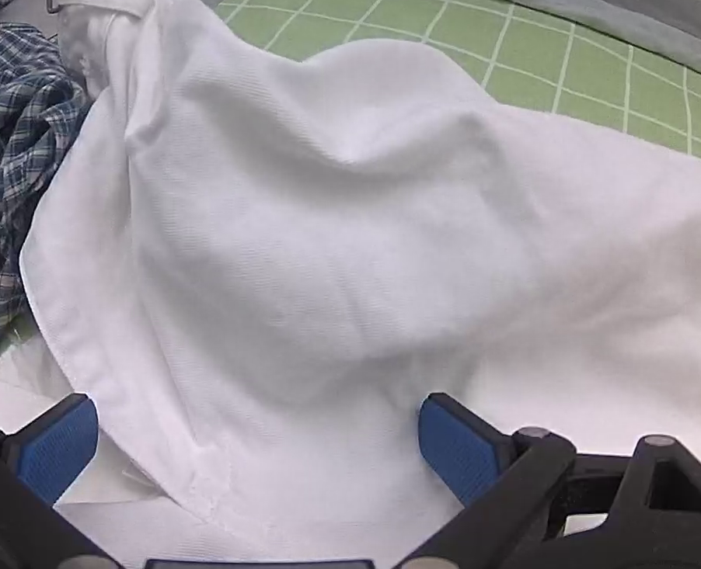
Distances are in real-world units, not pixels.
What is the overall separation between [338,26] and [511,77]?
0.100 metres

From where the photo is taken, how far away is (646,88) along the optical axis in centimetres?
28.3

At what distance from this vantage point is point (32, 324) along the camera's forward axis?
19.5 cm

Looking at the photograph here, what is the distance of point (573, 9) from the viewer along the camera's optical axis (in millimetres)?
303

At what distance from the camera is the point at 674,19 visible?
0.300 meters

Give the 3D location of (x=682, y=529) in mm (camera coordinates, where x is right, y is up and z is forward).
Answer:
(47, -33, 66)

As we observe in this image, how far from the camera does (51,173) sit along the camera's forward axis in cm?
17.8

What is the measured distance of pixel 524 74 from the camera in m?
0.282

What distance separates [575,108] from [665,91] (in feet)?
0.232

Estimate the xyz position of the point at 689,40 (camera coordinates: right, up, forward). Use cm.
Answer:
(21.5, 14.4, 29.1)

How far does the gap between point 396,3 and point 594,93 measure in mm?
125

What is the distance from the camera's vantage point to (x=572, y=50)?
0.296 m

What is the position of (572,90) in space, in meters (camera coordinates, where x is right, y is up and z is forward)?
(0.119, 0.099, 0.278)

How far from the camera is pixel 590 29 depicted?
308mm

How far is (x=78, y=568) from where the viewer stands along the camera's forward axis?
57 mm
